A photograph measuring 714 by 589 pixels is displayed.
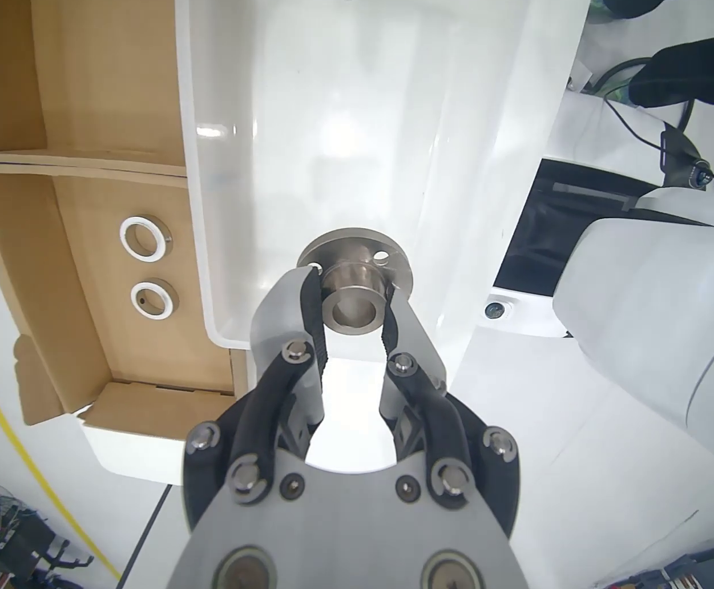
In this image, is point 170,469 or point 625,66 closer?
point 170,469

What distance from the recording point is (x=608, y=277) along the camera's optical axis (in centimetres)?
27.4

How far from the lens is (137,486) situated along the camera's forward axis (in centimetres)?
171.5

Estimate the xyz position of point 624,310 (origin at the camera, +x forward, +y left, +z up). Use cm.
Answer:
(24.9, -25.2, -1.5)

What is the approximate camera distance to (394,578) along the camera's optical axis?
4.6 cm

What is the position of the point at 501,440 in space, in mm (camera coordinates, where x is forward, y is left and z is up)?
(72, -39, -39)

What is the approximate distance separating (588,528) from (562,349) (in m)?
1.570

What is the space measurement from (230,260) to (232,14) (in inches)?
7.33

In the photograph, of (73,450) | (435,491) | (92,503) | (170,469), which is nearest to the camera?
(435,491)

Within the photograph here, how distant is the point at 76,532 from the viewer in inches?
80.35

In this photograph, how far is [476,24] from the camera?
21.1 cm

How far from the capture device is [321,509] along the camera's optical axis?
0.054 meters

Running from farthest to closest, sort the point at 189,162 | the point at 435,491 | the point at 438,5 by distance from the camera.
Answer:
the point at 438,5 → the point at 189,162 → the point at 435,491

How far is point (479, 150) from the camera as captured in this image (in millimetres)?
253

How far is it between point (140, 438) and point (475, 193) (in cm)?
62.3

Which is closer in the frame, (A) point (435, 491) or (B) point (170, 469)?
(A) point (435, 491)

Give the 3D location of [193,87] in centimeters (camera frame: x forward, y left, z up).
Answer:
(15.8, 10.1, 12.8)

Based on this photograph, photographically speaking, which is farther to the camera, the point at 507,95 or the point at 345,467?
the point at 345,467

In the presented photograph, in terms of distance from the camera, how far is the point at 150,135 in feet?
0.796

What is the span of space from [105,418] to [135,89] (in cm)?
39.2

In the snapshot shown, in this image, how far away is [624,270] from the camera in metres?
0.256

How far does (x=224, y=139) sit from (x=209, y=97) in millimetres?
33

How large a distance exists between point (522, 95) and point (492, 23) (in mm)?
62
